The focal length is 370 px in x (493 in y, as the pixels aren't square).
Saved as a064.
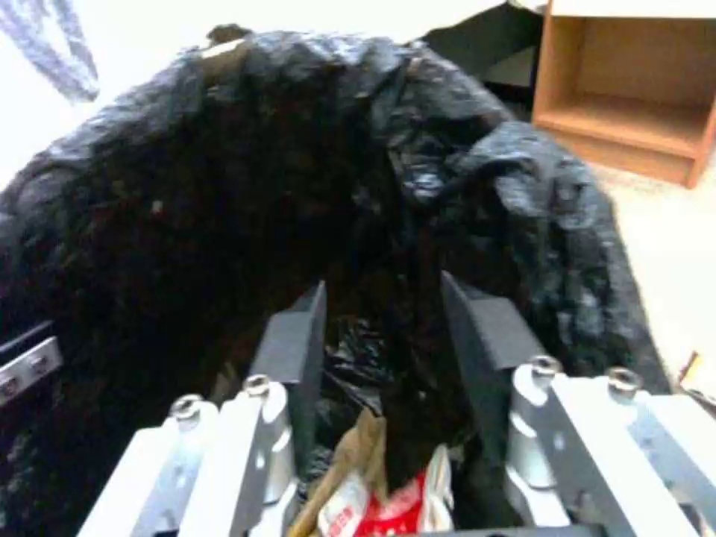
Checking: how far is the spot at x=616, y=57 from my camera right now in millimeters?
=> 1098 millimetres
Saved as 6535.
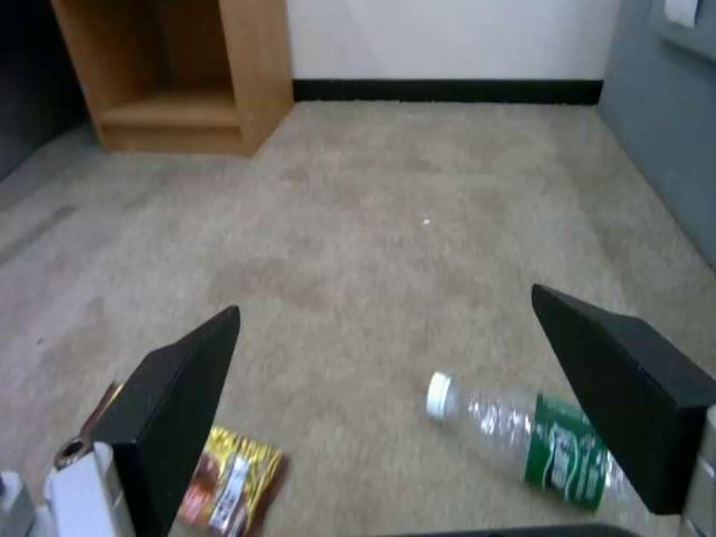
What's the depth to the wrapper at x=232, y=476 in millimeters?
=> 324 millimetres
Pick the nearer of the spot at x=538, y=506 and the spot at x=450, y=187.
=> the spot at x=538, y=506
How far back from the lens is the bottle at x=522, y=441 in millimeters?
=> 307 millimetres
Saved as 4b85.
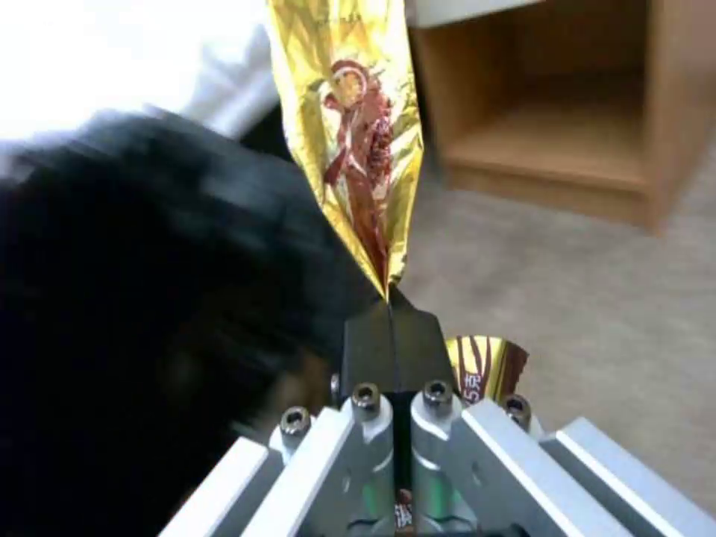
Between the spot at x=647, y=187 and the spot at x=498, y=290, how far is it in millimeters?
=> 223 millimetres
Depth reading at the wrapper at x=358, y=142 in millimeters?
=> 128 millimetres
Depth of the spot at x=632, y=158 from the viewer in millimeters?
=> 536 millimetres
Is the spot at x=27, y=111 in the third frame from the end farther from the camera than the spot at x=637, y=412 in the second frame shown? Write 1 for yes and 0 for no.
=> 1
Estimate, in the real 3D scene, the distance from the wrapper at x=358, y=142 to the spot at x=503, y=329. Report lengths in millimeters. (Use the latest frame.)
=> 457 millimetres
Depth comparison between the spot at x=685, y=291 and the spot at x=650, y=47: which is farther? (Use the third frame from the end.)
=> the spot at x=650, y=47
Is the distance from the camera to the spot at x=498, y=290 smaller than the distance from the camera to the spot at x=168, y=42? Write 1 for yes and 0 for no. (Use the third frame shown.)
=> 0
